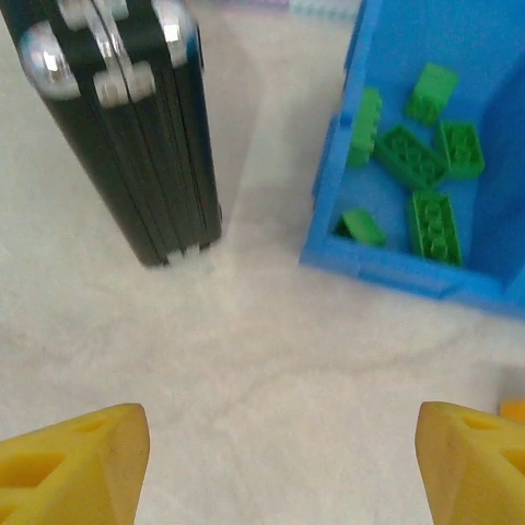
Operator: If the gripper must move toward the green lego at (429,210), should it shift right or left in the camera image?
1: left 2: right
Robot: 2
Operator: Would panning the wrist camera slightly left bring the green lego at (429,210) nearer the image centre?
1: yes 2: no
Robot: 2
